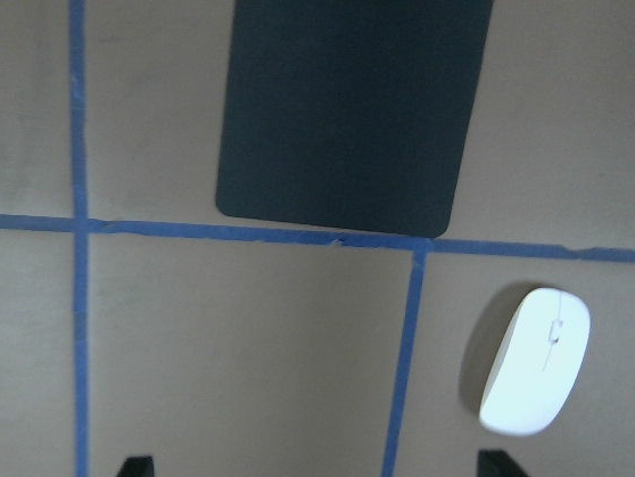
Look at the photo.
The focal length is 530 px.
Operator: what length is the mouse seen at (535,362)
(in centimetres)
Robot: 11.6 cm
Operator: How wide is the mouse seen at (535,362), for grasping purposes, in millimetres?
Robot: 59 mm
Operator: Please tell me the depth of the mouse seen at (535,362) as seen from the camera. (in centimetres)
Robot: 37.3 cm
